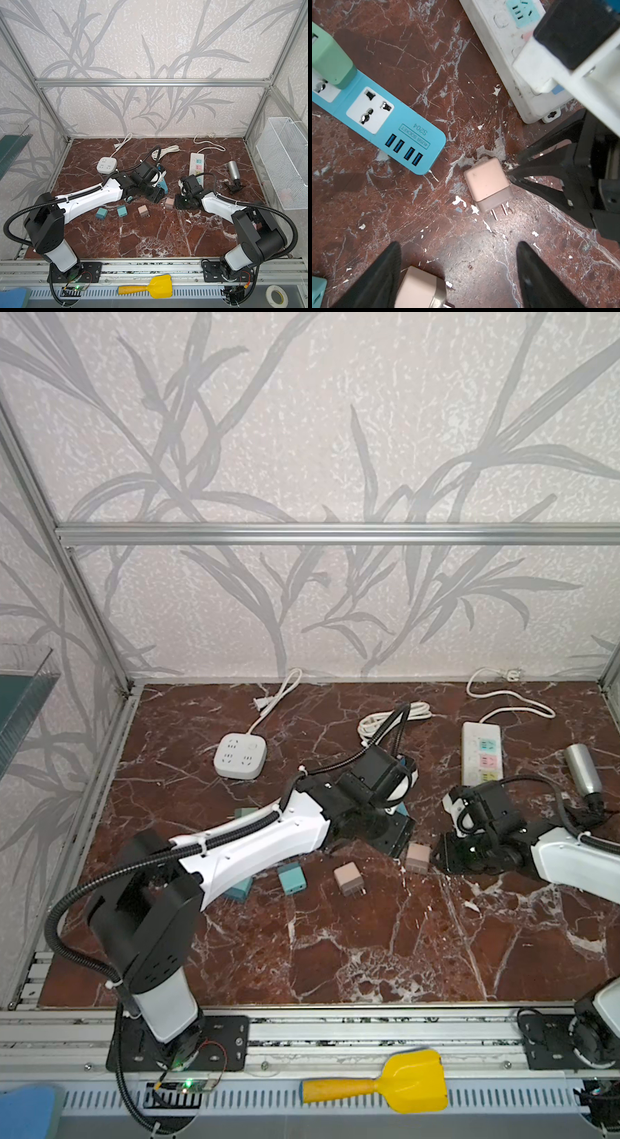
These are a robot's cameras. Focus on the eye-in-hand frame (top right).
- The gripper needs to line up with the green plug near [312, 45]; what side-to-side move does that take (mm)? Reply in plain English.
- Around 105 mm to the left.
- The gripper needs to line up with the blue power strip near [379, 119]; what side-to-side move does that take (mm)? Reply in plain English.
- Around 78 mm to the left.
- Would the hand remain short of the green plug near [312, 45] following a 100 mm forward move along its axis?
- No
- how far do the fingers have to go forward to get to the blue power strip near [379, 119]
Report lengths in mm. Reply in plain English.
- 107 mm.
